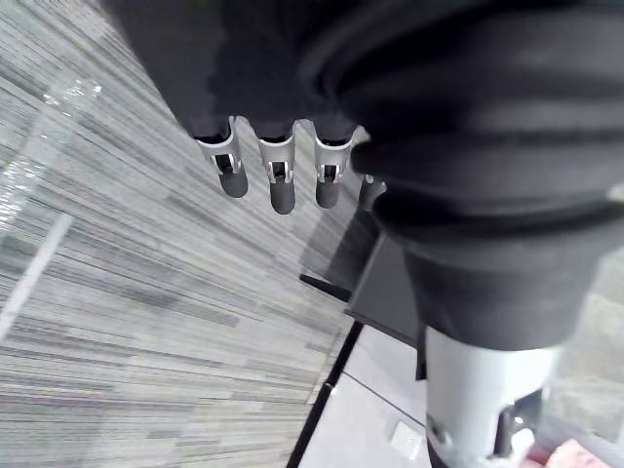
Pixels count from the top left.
Is the surface at 291,438 at less than 92 inches from the camera?
yep
Is the surface at 435,427 at less than 9.3 inches from the camera?
yep
Is the surface at 521,415 at less than 3 inches from the camera?
nope
Is the surface at 271,331 at less than 94 inches from the camera?
yep
